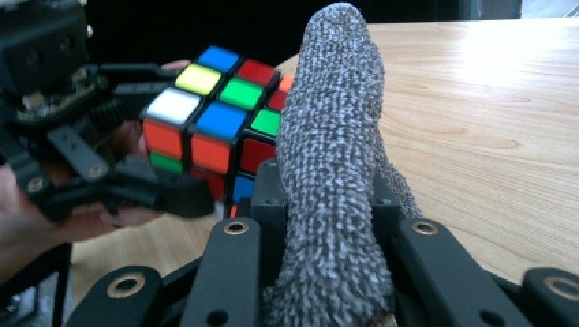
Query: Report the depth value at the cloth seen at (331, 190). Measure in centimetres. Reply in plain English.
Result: It's 7.2 centimeters away.
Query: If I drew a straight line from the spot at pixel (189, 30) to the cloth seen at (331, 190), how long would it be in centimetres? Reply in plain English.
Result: Just about 101.4 centimeters.
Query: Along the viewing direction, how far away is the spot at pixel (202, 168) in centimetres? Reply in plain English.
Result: About 11.4 centimeters.
